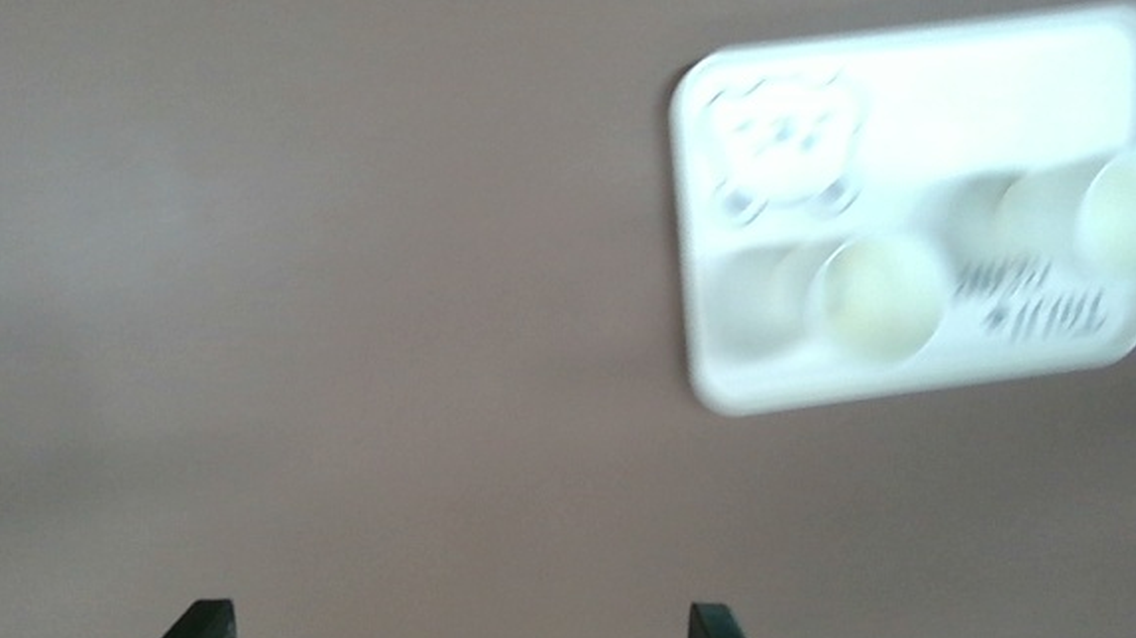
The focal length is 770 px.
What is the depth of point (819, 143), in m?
0.474
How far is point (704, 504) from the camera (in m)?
0.515
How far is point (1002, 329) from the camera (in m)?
0.505
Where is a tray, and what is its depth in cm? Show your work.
Position in the image: (980, 88)
Endpoints: (894, 31), (936, 389)
Span in pixels = √((936 - 894)² + (389 - 31)²) = 360 px
Physical span ≈ 23.0 cm
Distance from the camera = focal length · physical span / span in pixels = 770 · 23.0 / 360 = 49.2 cm
